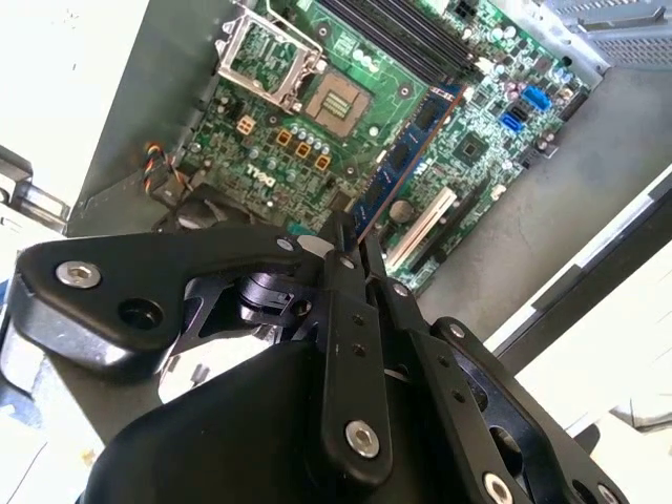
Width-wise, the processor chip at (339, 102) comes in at 4 cm.
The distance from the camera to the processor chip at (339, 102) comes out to 33 cm.
